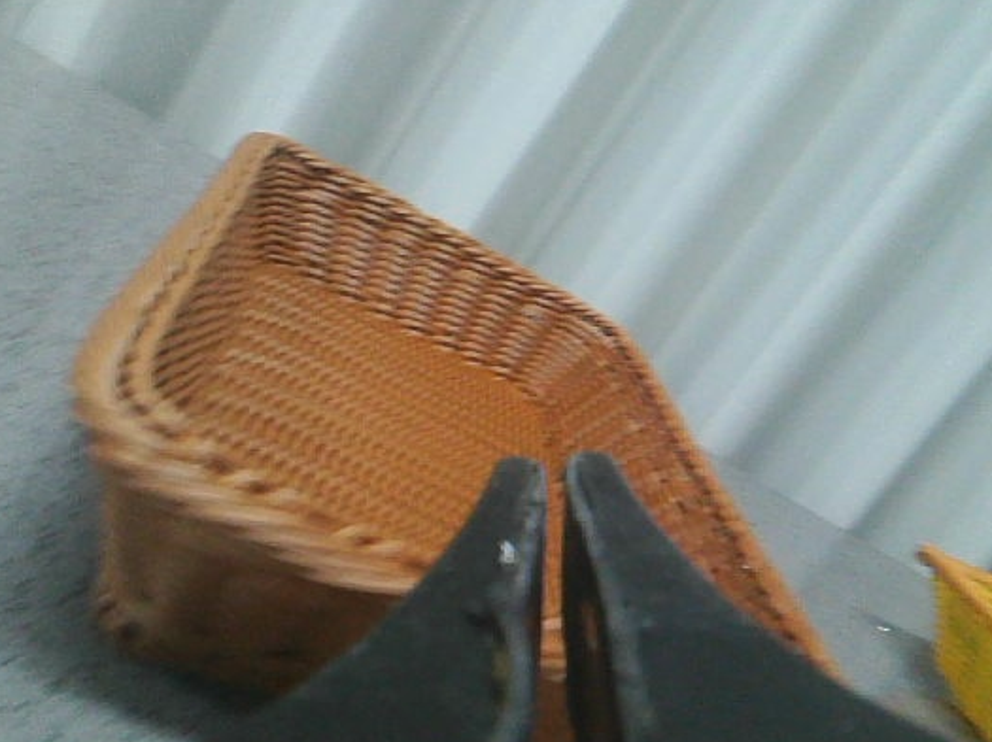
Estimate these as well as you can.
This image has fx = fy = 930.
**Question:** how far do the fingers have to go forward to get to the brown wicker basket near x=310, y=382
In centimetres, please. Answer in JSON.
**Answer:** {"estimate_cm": 24.6}

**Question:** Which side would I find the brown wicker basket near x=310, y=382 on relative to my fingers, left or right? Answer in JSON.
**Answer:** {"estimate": "left"}

